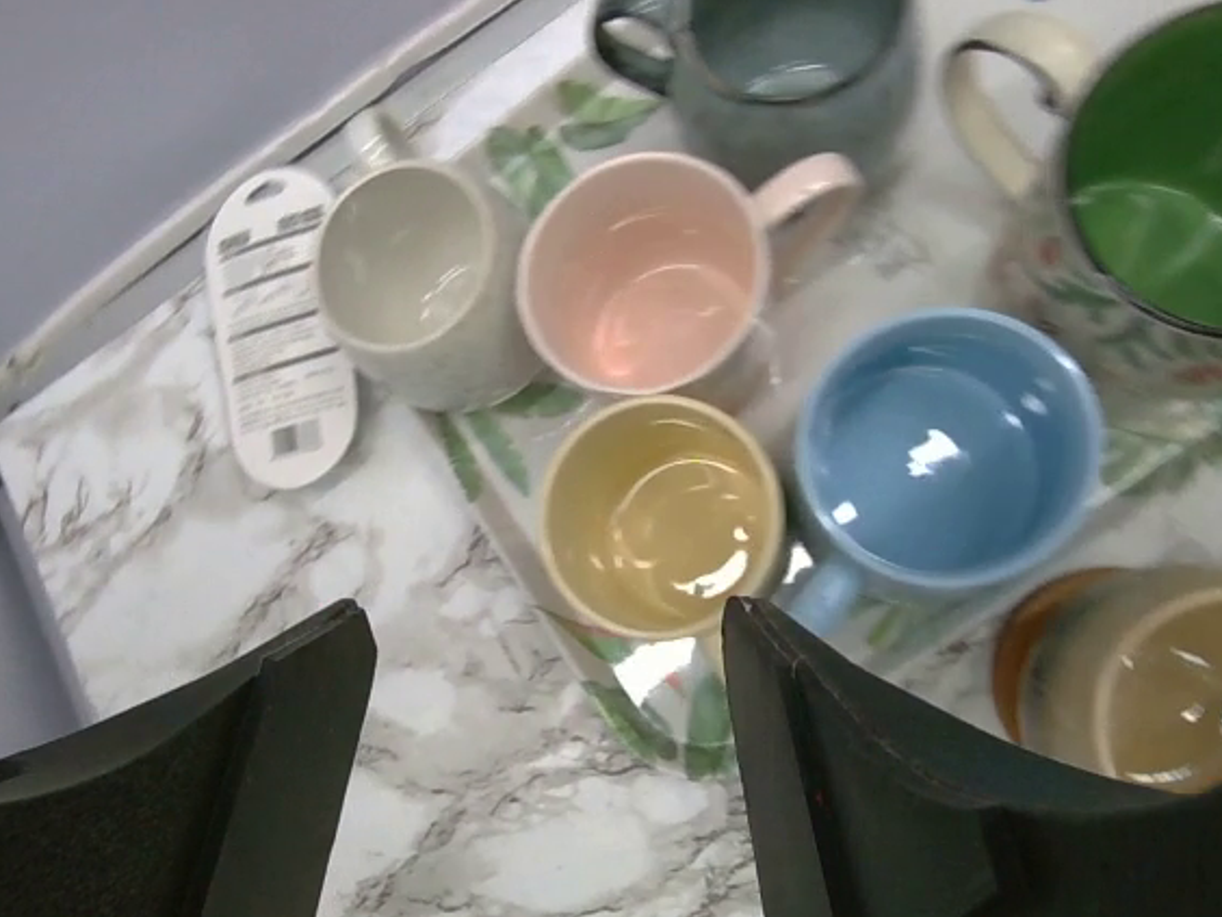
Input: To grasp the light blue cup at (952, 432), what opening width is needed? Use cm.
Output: ~9.5 centimetres
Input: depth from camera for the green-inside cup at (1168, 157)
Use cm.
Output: ~31.4 centimetres
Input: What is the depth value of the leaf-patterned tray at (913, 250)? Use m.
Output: ~0.359 metres
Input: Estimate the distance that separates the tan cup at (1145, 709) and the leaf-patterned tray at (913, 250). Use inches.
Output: ~8.0 inches
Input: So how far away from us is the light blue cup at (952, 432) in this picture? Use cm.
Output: ~33.2 centimetres
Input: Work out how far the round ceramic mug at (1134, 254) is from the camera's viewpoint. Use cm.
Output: ~33.0 centimetres
